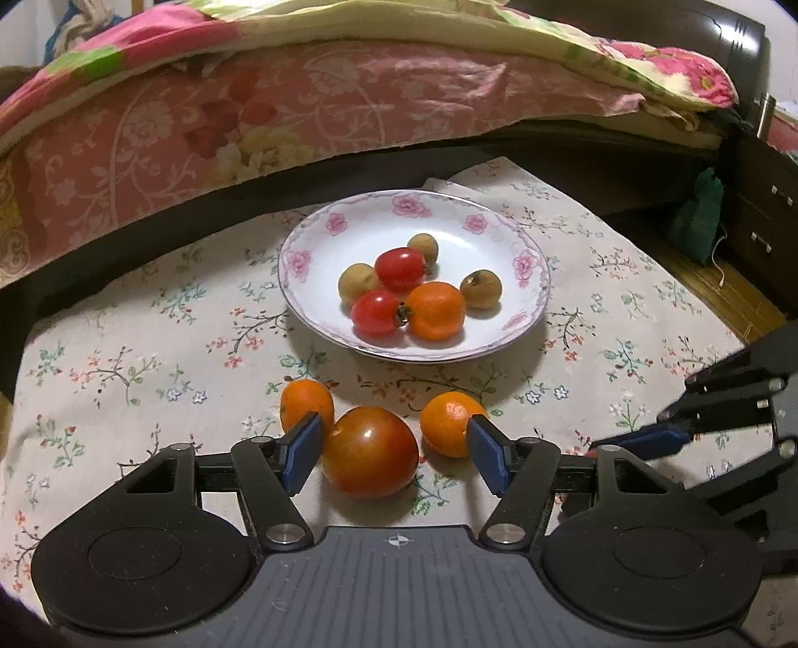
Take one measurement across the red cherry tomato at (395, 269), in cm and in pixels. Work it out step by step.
Actual span ≈ 3.3 cm
Edge pixels: (375, 269), (424, 269)
Span in the image = 424 − 375 = 49 px
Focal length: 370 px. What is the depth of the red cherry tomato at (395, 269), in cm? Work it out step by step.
Distance = focal length × actual span ÷ span in the image = 370 × 3.3 ÷ 49 = 24.9 cm
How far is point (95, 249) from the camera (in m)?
0.232
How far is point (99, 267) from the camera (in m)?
0.243
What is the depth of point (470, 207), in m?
0.293
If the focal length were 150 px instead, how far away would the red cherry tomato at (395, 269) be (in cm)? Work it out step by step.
Distance = focal length × actual span ÷ span in the image = 150 × 3.3 ÷ 49 = 10.1 cm
